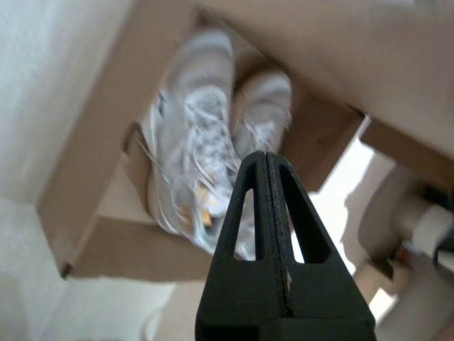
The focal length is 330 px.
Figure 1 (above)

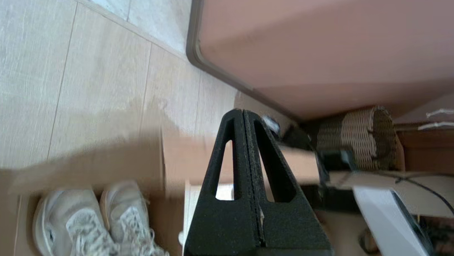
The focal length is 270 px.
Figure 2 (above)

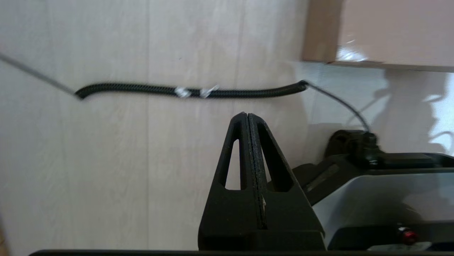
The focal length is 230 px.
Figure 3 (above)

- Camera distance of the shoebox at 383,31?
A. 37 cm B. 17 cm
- A.
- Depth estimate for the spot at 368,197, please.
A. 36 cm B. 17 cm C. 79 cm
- A.
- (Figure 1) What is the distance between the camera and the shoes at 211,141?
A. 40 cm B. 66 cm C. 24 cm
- A.
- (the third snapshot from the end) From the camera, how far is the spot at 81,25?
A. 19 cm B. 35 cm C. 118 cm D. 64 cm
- B.
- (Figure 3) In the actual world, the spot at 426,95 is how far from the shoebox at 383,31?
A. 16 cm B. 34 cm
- B.
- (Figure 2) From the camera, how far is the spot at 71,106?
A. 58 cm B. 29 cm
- A.
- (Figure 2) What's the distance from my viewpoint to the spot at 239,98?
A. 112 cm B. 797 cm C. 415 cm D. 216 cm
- A.
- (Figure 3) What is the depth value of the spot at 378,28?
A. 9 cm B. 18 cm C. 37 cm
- C.
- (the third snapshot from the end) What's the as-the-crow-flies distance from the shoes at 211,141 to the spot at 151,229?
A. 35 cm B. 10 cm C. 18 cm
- C.
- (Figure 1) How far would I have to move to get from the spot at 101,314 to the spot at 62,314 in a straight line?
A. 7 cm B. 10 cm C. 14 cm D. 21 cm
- A.
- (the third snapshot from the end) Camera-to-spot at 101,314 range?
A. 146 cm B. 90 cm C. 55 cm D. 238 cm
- C.
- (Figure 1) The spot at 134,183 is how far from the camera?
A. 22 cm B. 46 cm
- B.
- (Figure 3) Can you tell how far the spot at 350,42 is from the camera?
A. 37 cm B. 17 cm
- A.
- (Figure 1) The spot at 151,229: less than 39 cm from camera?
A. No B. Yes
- A.
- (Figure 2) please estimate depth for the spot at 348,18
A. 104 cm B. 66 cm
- B.
